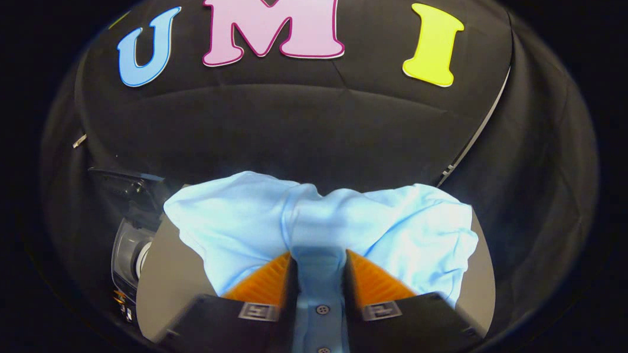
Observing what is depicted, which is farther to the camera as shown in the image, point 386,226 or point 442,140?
point 442,140

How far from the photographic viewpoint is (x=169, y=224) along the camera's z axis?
0.165 m

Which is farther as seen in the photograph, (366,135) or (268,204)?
(366,135)

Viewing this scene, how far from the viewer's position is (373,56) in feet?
1.126

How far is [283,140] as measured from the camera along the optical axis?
542mm

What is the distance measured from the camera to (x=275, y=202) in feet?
0.535

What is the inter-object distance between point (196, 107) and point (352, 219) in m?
0.552

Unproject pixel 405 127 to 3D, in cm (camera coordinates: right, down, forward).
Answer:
(25.7, -15.9, 48.6)

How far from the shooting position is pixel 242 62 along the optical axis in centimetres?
37.1

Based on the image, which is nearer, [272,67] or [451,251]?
[451,251]

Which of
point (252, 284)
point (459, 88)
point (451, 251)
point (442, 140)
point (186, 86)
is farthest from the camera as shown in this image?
point (442, 140)

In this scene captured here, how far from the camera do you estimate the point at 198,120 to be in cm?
48.7

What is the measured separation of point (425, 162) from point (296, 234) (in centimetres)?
59.7

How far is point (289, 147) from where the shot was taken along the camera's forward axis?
1.846 feet

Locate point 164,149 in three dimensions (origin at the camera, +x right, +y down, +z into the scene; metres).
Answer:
(-0.565, -0.118, 0.561)

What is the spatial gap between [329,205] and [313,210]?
0.015m

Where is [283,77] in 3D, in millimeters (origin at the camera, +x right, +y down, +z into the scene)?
(-77, -273, 406)

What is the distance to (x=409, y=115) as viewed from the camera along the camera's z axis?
455 mm

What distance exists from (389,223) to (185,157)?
70.2 cm

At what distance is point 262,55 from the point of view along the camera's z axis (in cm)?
35.9

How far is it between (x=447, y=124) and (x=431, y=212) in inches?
18.10

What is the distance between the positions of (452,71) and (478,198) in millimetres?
515

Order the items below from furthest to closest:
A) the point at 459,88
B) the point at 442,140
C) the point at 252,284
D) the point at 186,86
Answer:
the point at 442,140 → the point at 186,86 → the point at 459,88 → the point at 252,284
